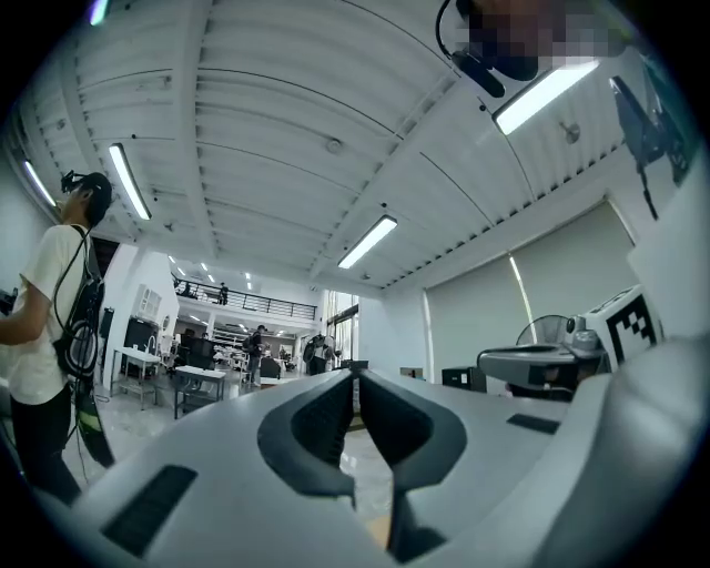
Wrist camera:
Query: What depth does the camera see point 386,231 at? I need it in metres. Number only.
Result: 1.85
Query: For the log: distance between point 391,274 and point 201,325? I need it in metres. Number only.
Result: 6.68
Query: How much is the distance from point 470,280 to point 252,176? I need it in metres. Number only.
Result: 3.59
